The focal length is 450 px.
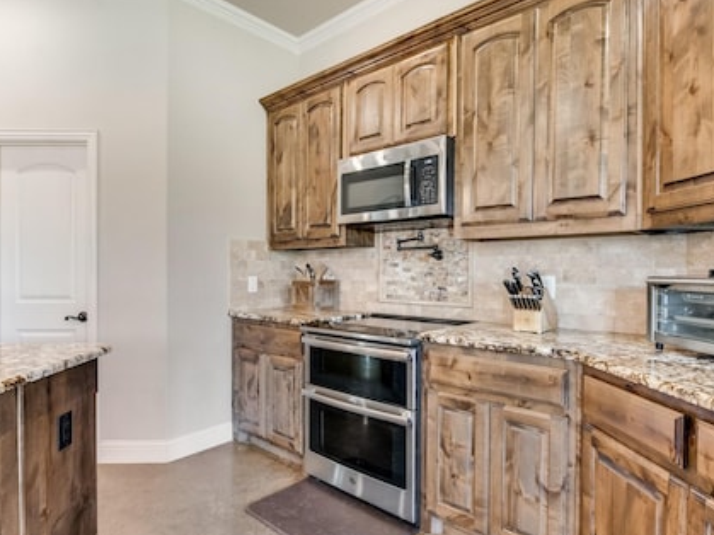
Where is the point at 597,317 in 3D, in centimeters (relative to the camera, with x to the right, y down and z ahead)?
(117, 24, 224)

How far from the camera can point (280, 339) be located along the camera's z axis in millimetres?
2918

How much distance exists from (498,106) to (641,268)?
1.01 metres

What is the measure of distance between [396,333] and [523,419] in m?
0.72

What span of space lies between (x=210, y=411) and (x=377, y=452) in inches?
56.5

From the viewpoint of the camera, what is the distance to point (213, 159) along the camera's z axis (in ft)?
10.6

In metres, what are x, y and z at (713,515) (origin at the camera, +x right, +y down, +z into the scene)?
(0.89, 0.62, 1.15)

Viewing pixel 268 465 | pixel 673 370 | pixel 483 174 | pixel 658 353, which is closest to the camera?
pixel 673 370

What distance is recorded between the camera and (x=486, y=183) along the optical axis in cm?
230

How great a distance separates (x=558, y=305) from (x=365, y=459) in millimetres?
1285

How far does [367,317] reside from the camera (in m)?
2.97

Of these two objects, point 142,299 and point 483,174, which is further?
point 142,299

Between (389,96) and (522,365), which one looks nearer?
(522,365)

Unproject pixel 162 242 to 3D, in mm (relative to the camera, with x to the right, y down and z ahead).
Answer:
(-1288, -165, 2942)

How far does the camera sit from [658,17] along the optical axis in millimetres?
1774

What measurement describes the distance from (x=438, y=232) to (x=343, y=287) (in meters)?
0.91

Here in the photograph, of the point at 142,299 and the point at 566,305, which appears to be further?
the point at 142,299

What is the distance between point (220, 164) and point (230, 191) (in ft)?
0.68

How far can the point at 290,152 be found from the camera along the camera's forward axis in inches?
132

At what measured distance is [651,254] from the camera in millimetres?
2107

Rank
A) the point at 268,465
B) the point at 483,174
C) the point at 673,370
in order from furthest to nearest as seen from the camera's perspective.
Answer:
the point at 268,465, the point at 483,174, the point at 673,370

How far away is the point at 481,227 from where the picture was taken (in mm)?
2330

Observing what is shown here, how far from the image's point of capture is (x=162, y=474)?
2.75 m
